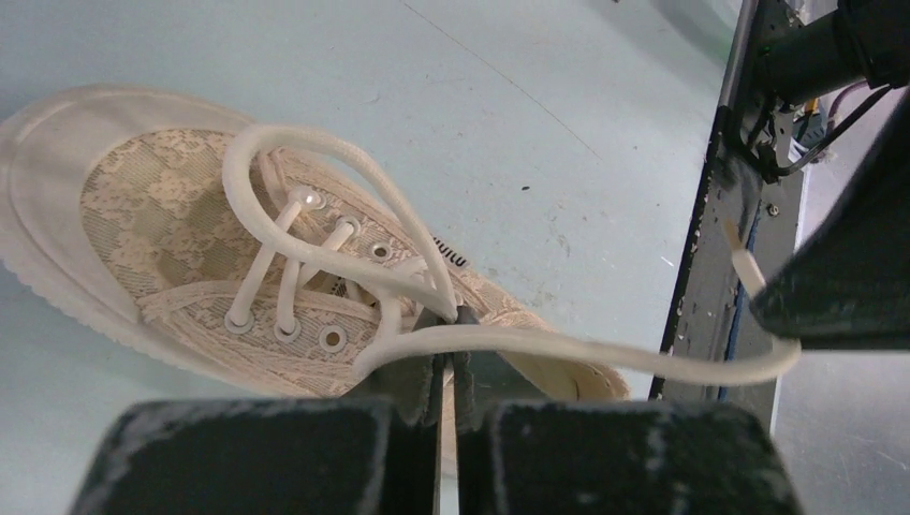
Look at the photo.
Prompt: After the thin dark scratch @ (484, 59) and the shoe @ (146, 199) trade places, the shoe @ (146, 199) ends up on which side of where it started in the image, left or right? Return JSON.
Response: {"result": "right"}

Prompt: Should a stitched panorama frame go on the right or left edge to reveal more space on the side of the gripper opposite the shoe @ (146, 199)? Return JSON.
Response: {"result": "right"}

Prompt: If a cord tied at the lens exactly reached the thin dark scratch @ (484, 59), would it be too short for the shoe @ (146, 199)? Return JSON.
Response: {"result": "no"}

Prompt: To make 'the thin dark scratch @ (484, 59) is ___ the camera than the shoe @ (146, 199)' false, which would you put in the blank, closer to or farther from? Return JSON.
Response: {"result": "closer to"}

